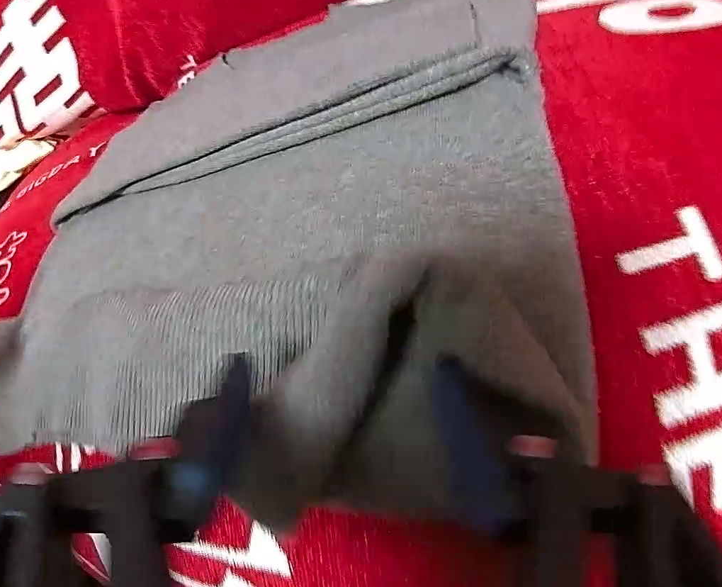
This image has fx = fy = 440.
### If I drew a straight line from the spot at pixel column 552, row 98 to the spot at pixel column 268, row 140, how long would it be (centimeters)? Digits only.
16.1

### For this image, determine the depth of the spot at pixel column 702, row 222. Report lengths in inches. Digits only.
5.1

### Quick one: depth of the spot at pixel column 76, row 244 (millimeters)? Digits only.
310

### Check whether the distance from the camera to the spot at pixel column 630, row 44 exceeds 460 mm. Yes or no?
no

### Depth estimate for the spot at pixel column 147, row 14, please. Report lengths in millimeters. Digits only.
389

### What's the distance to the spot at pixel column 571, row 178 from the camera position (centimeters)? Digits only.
16.4

